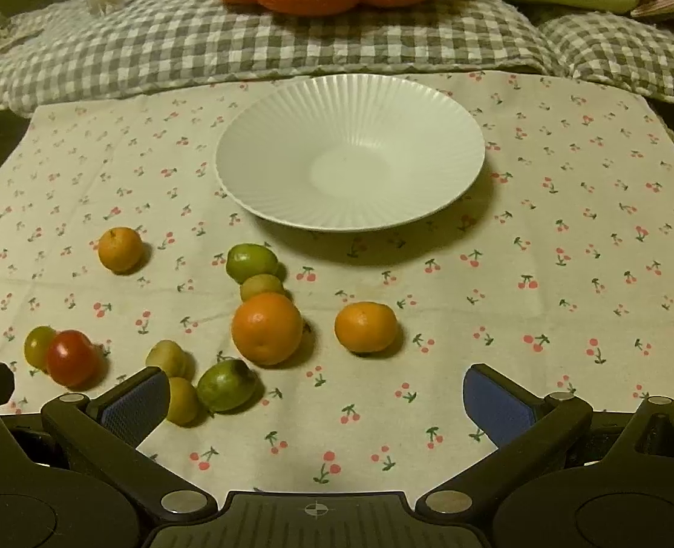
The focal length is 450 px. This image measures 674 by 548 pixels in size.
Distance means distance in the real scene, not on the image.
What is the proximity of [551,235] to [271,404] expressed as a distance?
0.235m

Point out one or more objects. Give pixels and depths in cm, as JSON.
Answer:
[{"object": "empty white ribbed plate", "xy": [251, 134], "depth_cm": 37.1}, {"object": "grey checked blanket", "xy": [172, 37], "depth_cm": 48.8}, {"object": "mandarin", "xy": [365, 326], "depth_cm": 25.2}]

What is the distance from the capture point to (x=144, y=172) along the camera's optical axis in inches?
15.97

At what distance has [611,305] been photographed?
0.891 ft

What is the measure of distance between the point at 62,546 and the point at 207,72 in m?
0.533

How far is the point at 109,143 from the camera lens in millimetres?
447

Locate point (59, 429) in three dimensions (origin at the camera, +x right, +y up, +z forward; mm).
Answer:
(-53, -30, 71)

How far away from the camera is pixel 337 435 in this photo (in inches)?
9.38

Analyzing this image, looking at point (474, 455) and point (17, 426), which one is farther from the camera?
point (474, 455)

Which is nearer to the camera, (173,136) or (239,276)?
(239,276)

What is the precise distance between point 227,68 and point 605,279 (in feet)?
1.477

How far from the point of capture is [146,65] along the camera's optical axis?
1.598ft

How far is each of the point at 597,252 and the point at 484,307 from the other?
4.39 inches

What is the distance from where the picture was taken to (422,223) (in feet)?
1.093

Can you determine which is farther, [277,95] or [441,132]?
[277,95]

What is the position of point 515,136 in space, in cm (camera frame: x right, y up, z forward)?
(17.4, 13.1, 39.8)

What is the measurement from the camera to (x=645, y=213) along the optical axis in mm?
322

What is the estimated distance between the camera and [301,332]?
10.27 inches
